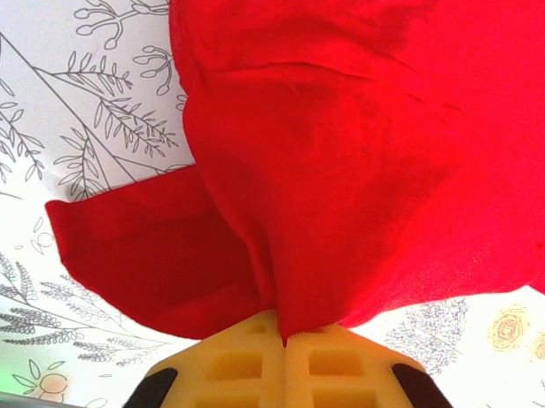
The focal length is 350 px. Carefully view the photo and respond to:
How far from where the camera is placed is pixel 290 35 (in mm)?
135

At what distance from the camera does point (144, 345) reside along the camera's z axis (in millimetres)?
160

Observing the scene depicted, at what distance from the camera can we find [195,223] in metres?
0.14

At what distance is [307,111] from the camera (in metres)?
0.14

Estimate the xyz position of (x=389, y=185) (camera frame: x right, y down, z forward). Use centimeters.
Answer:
(5.2, -0.8, 15.1)

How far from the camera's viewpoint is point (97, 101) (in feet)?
0.43

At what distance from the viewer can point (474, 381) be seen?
22.2 centimetres

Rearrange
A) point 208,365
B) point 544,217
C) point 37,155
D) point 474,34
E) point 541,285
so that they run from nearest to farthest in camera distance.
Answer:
point 208,365, point 37,155, point 474,34, point 544,217, point 541,285

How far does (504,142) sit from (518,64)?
37mm

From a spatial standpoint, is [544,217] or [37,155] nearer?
[37,155]

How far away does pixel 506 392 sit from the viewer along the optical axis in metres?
0.23

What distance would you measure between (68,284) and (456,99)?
19.3 cm

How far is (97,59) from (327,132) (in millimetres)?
92

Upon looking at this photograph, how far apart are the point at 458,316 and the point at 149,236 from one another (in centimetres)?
18.2

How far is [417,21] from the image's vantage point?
0.15 meters

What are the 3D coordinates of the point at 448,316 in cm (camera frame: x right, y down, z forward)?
(10.5, 6.7, 20.3)

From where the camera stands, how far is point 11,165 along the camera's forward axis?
0.425ft

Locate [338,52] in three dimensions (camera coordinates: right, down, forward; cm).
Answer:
(2.7, -6.2, 14.0)

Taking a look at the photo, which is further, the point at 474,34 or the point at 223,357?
the point at 474,34

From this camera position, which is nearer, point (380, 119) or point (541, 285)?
point (380, 119)

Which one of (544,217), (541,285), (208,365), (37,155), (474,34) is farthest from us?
(541,285)

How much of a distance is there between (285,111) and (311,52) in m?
0.03

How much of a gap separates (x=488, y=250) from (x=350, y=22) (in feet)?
0.45
